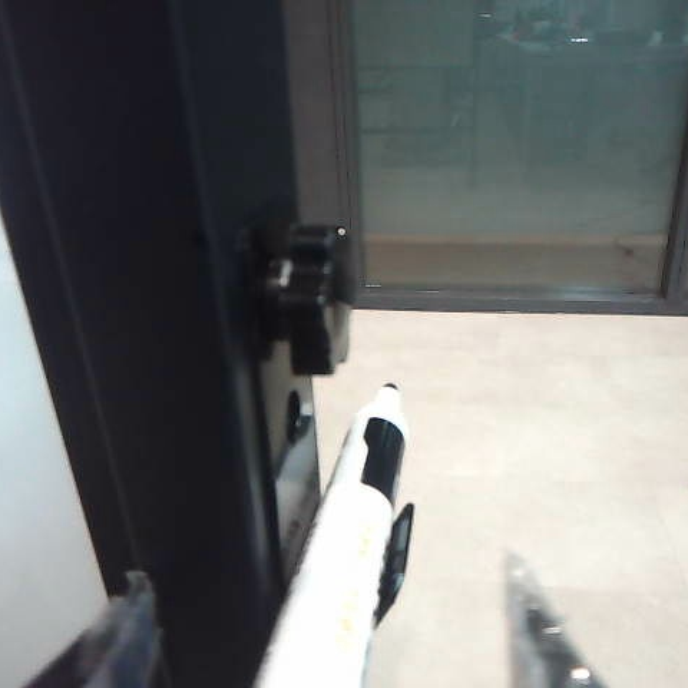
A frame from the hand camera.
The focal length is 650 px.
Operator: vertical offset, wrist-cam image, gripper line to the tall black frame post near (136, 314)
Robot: 4.2 cm up
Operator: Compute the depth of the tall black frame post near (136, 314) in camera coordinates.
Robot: 8.1 cm
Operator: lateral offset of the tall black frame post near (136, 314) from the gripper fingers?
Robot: 2.3 cm to the left
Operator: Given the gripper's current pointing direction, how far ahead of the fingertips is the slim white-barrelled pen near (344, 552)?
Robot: 1.3 cm
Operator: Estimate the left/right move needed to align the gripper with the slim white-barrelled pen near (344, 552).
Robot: 0.1 cm to the right
